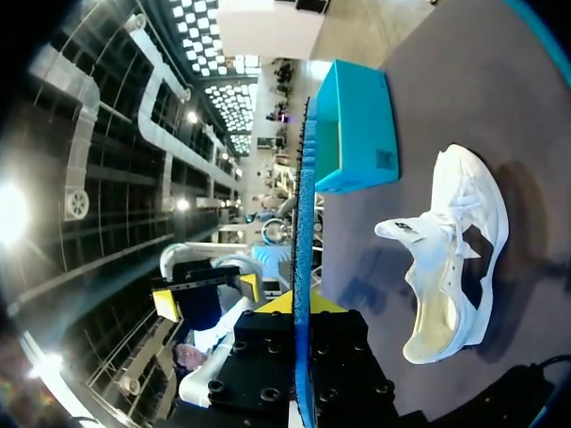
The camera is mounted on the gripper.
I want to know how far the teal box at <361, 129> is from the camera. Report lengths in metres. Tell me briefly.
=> Estimated at 0.36 m.
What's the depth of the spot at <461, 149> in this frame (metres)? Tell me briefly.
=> It's about 0.17 m away.
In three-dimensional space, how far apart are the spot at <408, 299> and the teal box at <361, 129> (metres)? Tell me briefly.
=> I'd say 0.37 m.
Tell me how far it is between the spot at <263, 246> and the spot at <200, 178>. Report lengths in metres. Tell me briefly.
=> I get 5.52 m.
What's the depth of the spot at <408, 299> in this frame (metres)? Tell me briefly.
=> I'd estimate 0.32 m.
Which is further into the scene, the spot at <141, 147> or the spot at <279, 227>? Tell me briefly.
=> The spot at <141, 147>, I'd say.
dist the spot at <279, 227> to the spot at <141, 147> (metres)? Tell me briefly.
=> About 4.54 m apart.
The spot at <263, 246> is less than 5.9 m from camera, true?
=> Yes.
